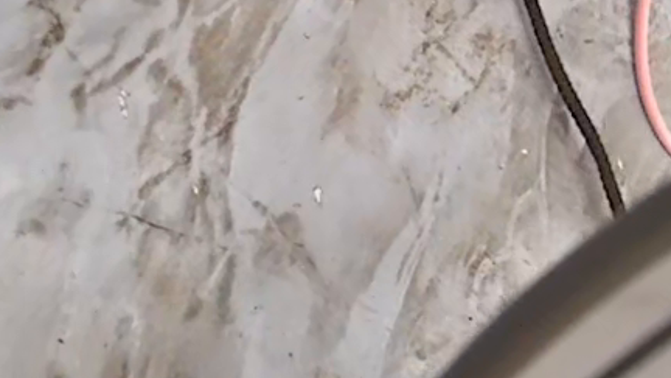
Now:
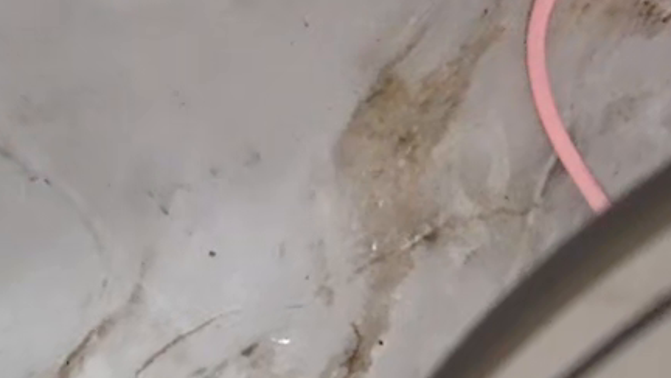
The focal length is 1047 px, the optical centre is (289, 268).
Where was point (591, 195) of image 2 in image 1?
out of view
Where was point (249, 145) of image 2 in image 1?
out of view
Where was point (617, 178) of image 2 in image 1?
out of view
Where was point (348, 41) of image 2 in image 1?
out of view
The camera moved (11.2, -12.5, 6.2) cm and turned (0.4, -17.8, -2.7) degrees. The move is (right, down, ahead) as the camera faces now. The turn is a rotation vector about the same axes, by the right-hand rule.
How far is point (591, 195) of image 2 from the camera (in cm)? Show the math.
In image 1: out of view, so can't triangulate
Depth ≈ 23.9 cm
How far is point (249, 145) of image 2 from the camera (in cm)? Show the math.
In image 1: out of view, so can't triangulate
Depth ≈ 22.8 cm
